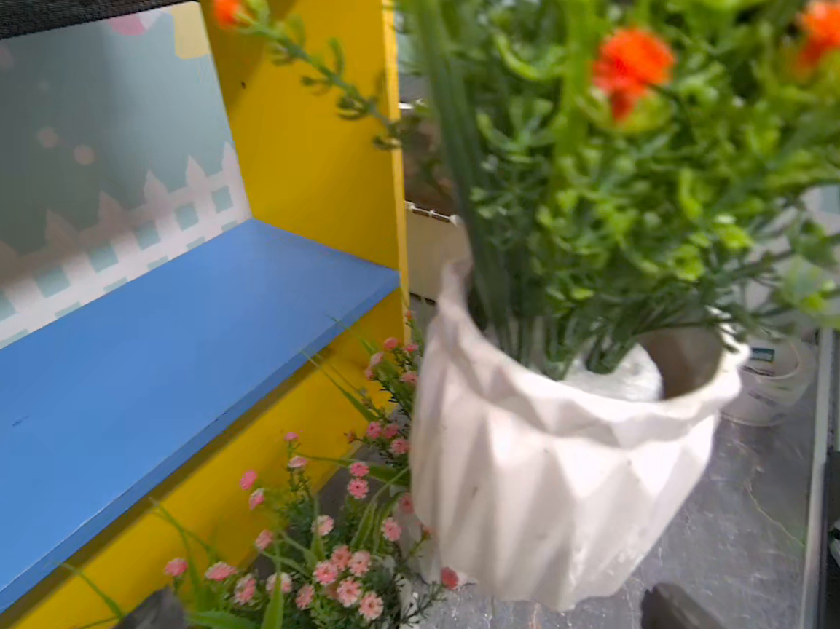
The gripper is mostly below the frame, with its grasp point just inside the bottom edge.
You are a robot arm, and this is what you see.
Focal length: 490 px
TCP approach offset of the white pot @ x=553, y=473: 2.9cm
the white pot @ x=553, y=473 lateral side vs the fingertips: right
